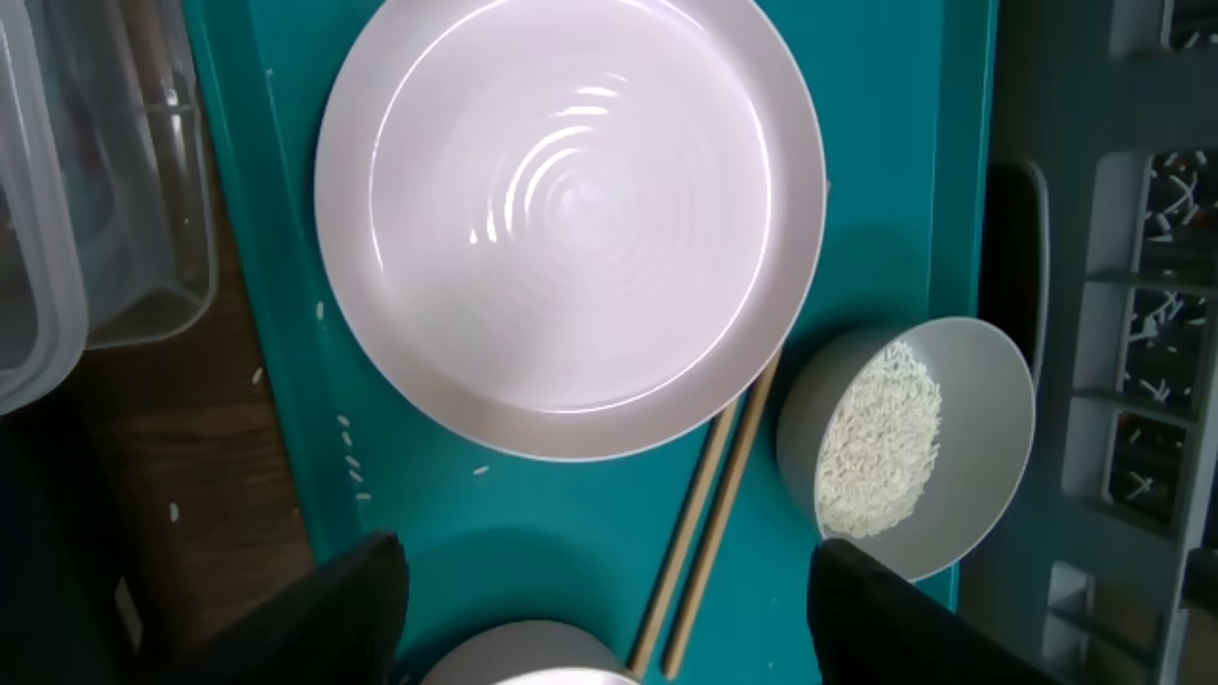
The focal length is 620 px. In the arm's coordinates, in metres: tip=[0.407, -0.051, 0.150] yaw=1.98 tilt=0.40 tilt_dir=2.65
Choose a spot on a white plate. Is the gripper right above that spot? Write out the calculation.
White plate: at (573, 160)
Spot straight below the gripper: (487, 353)
Gap right in the picture ≈ 0.034 m
Gap up in the picture ≈ 0.071 m
Picture right, in the arm's axes = (cos(yaw), sin(yaw)) = (cos(1.98), sin(1.98)) = (-0.398, 0.917)
Picture up, in the arm's axes = (-sin(yaw), cos(yaw)) = (-0.917, -0.398)
Move = gap right · picture right + gap up · picture up = 0.034 · (-0.398, 0.917) + 0.071 · (-0.917, -0.398) = (-0.079, 0.003) m
Goal = tip + move = (0.407, -0.051) + (-0.079, 0.003) = (0.328, -0.048) m
Length of the move = √((-0.079)² + 0.003²) = 0.079 m
Lined up (within 0.02 m)? 0.079 ≥ 0.02, so no
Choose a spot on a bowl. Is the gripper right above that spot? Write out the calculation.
Bowl: at (965, 351)
Spot straight below the gripper: (487, 353)
Gap right in the picture ≈ 0.211 m
Gap up in the picture ≈ -0.008 m
Picture right, in the arm's axes = (cos(yaw), sin(yaw)) = (cos(1.98), sin(1.98)) = (-0.398, 0.917)
Picture up, in the arm's axes = (-sin(yaw), cos(yaw)) = (-0.917, -0.398)
Move = gap right · picture right + gap up · picture up = 0.211 · (-0.398, 0.917) + (-0.008) · (-0.917, -0.398) = (-0.077, 0.197) m
Goal = tip + move = (0.407, -0.051) + (-0.077, 0.197) = (0.330, 0.146) m
Length of the move = √((-0.077)² + 0.197²) = 0.212 m
Lined up (within 0.02 m)? 0.212 ≥ 0.02, so no
